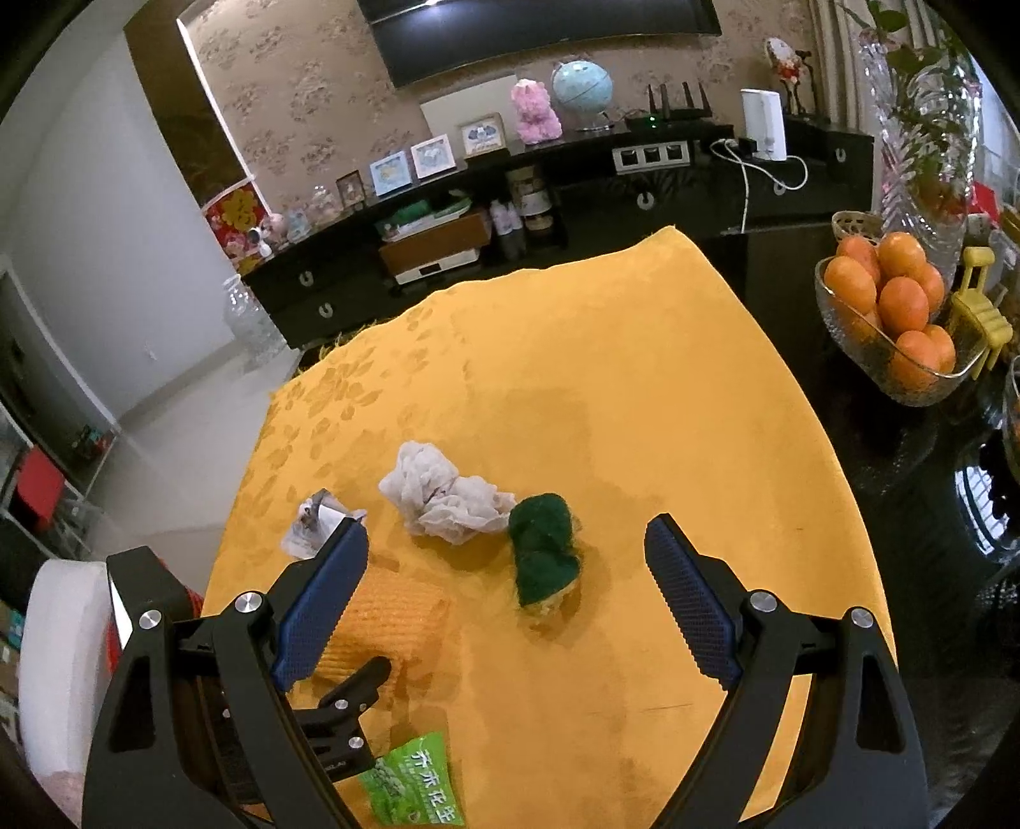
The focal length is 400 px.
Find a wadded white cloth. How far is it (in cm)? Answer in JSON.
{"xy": [440, 491], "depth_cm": 23.9}
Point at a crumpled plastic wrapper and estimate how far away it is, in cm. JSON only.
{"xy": [316, 520], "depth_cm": 24.3}
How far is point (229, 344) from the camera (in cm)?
180.4
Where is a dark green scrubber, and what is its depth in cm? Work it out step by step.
Location: (542, 542)
Edge pixels: (513, 556), (575, 547)
Size in the image = sqrt((575 - 513)**2 + (556 - 547)**2) = 63 px
Actual size ~ 3.3 cm
Distance = focal length * actual size / size in the image = 400 * 3.3 / 63 = 21.0 cm
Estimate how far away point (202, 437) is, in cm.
134.6
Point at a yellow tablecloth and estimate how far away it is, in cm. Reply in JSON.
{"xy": [638, 396], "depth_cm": 27.8}
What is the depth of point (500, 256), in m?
1.234
